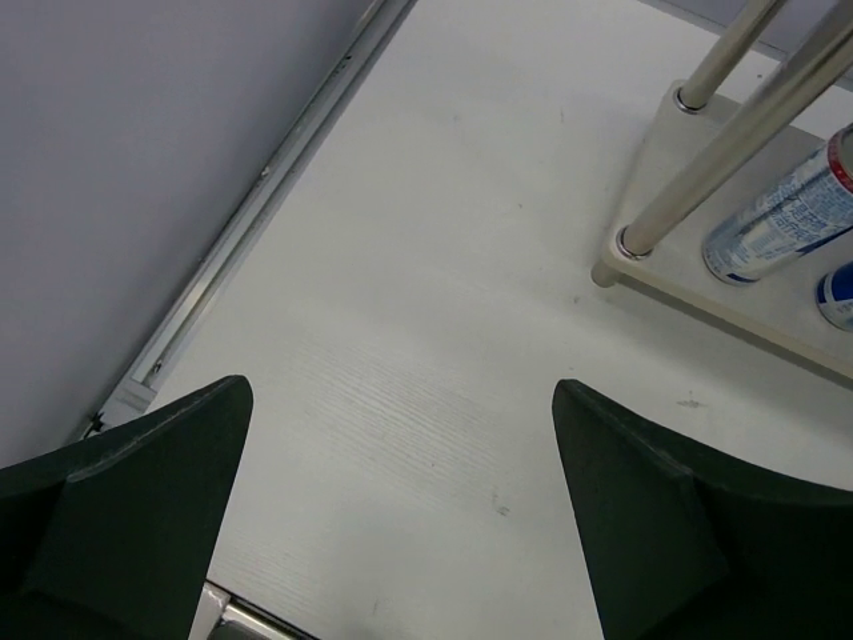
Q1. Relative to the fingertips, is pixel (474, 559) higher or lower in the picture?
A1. Lower

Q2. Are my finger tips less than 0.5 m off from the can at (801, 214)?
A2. Yep

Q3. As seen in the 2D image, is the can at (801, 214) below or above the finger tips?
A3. Above

